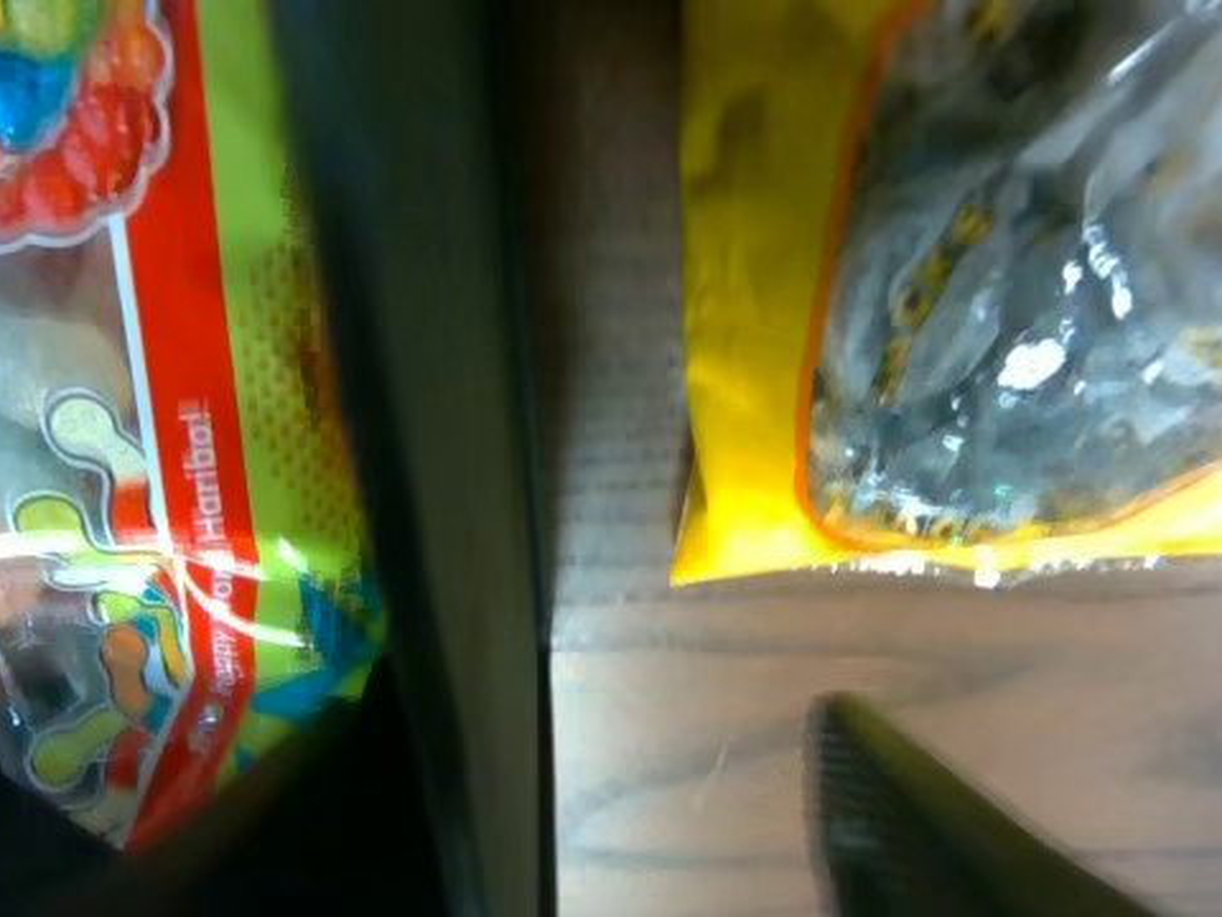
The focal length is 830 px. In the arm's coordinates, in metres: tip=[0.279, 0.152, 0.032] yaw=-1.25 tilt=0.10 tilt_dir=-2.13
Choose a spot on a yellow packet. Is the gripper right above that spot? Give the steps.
Yellow packet: at (994, 281)
Where the gripper would land: (561, 534)
Gap right in the image: about 0.043 m
Gap up in the image: about 0.051 m
Image right, in the arm's axes = (cos(yaw), sin(yaw)) = (cos(-1.25), sin(-1.25)) = (0.315, -0.949)
Image up, in the arm's axes = (-sin(yaw), cos(yaw)) = (0.949, 0.315)
Move = gap right * image right + gap up * image up = 0.043 * (0.315, -0.949) + 0.051 * (0.949, 0.315) = (0.062, -0.025) m
New position = tip + move = (0.279, 0.152) + (0.062, -0.025) = (0.341, 0.127) m
Distance to move = sqrt(0.062^2 + (-0.025)^2) = 0.067 m
Lined up (within 0.02 m)? 0.067 >= 0.02, so no
